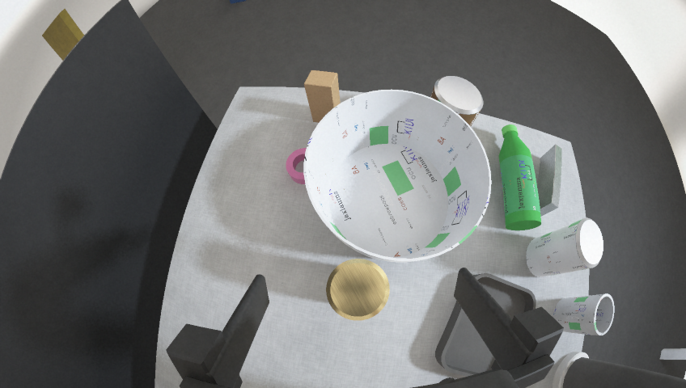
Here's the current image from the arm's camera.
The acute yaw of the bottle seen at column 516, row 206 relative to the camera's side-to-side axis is 81 degrees.
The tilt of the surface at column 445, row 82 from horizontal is 1 degree.
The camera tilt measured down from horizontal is 69 degrees.
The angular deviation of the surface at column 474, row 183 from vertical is 6 degrees.
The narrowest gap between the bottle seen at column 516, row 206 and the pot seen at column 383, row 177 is 0.085 m.
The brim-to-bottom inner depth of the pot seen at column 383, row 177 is 0.106 m.
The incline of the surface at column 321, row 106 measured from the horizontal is 90 degrees.
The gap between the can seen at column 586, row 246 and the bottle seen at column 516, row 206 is 0.017 m.
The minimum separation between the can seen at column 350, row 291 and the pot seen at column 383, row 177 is 0.007 m.
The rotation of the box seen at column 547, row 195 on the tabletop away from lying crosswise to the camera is 61 degrees.
